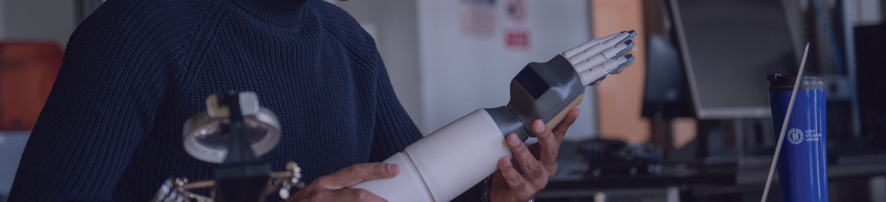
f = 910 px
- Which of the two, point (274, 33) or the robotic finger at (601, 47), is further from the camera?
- Point (274, 33).
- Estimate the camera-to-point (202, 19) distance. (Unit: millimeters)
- 1119 mm.
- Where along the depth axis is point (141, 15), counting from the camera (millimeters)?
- 1059 mm.
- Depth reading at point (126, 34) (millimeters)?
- 1033 mm.
